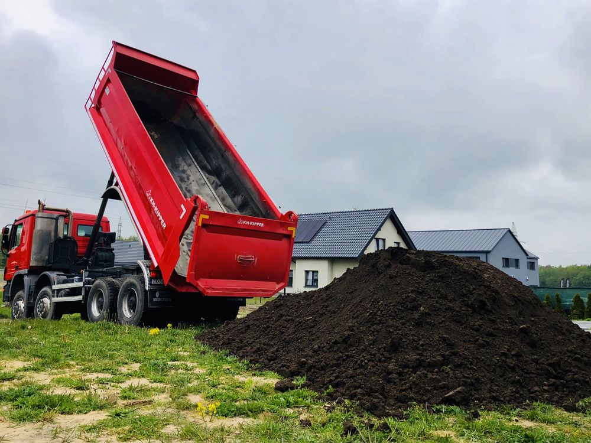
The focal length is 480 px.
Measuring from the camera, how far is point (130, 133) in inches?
371

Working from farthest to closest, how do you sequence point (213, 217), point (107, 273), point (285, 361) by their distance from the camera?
point (107, 273), point (213, 217), point (285, 361)

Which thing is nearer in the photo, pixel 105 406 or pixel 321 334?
pixel 105 406

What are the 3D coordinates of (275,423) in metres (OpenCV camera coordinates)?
(-0.16, 1.57, 3.73)

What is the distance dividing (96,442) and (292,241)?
6.22m

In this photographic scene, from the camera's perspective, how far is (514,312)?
6.39 metres

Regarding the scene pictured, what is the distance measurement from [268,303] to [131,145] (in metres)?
4.09

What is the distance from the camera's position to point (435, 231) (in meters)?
43.3

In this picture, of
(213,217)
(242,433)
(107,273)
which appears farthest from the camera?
(107,273)

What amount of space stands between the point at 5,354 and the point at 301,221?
2633 centimetres

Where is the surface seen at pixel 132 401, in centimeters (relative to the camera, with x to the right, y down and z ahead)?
(-146, 162, 429)

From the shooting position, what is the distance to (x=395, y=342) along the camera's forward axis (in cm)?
533

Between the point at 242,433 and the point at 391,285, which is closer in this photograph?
the point at 242,433

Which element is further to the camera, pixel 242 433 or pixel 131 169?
pixel 131 169

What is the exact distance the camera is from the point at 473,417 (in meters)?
4.09

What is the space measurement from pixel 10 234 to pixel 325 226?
62.4ft

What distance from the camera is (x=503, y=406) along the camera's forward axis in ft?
14.5

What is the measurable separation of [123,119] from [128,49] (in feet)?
5.95

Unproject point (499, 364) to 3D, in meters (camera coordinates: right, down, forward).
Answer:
(2.17, 1.52, 5.11)

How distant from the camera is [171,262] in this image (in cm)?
810

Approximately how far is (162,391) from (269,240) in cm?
454

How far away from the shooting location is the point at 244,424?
3.74 m

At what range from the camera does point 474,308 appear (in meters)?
6.12
